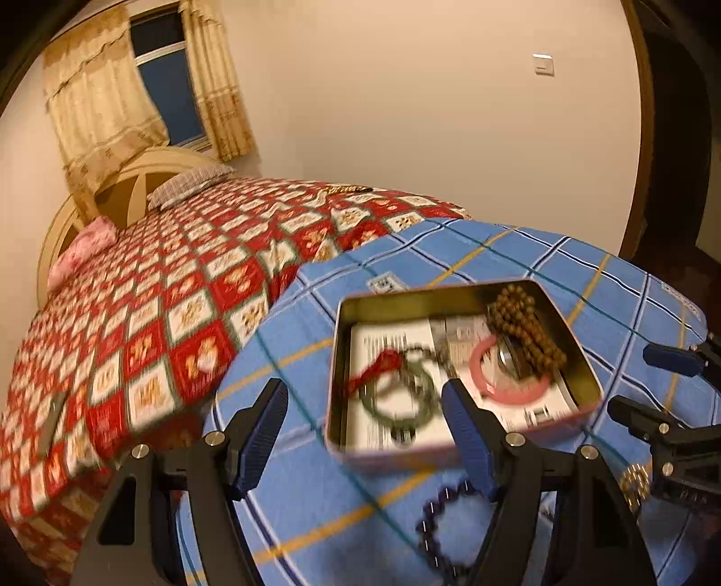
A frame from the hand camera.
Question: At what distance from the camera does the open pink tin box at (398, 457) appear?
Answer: 5.9in from the camera.

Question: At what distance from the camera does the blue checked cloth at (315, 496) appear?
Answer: 6.3in from the camera.

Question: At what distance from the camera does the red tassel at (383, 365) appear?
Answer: 8.3in from the camera.

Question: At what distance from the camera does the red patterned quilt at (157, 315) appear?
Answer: 14.3in from the camera.

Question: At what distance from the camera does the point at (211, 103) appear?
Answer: 53.2in from the camera.

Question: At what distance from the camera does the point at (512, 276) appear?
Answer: 11.9in from the camera.

